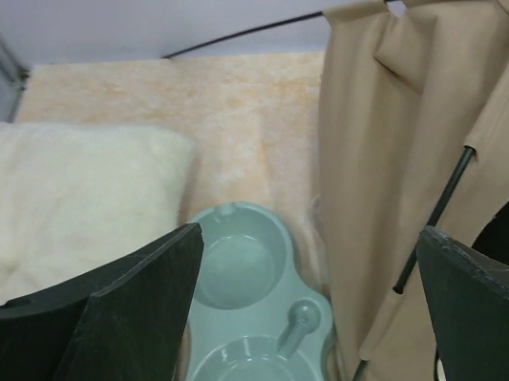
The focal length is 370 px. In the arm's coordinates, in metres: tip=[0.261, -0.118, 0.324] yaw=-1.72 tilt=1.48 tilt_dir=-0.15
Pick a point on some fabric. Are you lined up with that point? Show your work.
Fabric: at (424, 84)
Where the gripper would land, going straight down: (288, 362)
Offset right in the image ≈ 0.101 m
Offset up in the image ≈ 0.178 m
Image right, in the arm's axes = (cos(yaw), sin(yaw)) = (cos(-1.72), sin(-1.72)) = (-0.149, -0.989)
Image up, in the arm's axes = (-sin(yaw), cos(yaw)) = (0.989, -0.149)
Move = offset right × image right + offset up × image up = 0.101 × (-0.149, -0.989) + 0.178 × (0.989, -0.149) = (0.161, -0.126) m
Target = tip + move = (0.261, -0.118) + (0.161, -0.126) = (0.422, -0.244) m
Distance to move = √(0.161² + (-0.126)²) = 0.204 m
Lined up (within 0.02 m)? 0.204 ≥ 0.02, so no
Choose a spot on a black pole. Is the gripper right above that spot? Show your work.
Black pole: at (468, 154)
Where the gripper would land, going straight down: (288, 362)
Offset right in the image ≈ 0.102 m
Offset up in the image ≈ 0.081 m
Image right, in the arm's axes = (cos(yaw), sin(yaw)) = (cos(-1.72), sin(-1.72)) = (-0.149, -0.989)
Image up, in the arm's axes = (-sin(yaw), cos(yaw)) = (0.989, -0.149)
Move = offset right × image right + offset up × image up = 0.102 × (-0.149, -0.989) + 0.081 × (0.989, -0.149) = (0.065, -0.113) m
Target = tip + move = (0.261, -0.118) + (0.065, -0.113) = (0.326, -0.231) m
Distance to move = √(0.065² + (-0.113)²) = 0.130 m
Lined up (within 0.02 m)? 0.130 ≥ 0.02, so no
